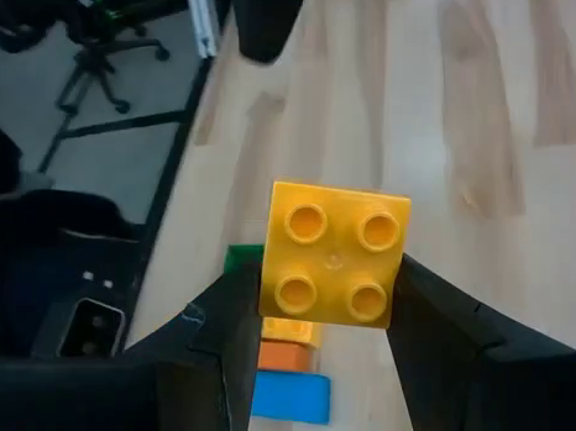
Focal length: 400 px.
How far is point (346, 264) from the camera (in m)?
0.09
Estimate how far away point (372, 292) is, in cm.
8.9
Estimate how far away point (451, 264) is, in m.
0.24
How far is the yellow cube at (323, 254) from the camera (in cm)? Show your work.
Actual size ≈ 2.9 cm
Edge pixels: (266, 247), (398, 264)
Size in pixels = √((398 - 266)² + (264 - 247)²) = 133 px
Depth = focal length × actual size / size in pixels = 400 × 2.9 / 133 = 8.7 cm
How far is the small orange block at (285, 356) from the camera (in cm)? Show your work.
Actual size ≈ 1.6 cm
Edge pixels: (284, 371), (287, 342)
Size in pixels = √((287 - 284)² + (371 - 342)²) = 29 px
Depth = focal length × actual size / size in pixels = 400 × 1.6 / 29 = 22.1 cm
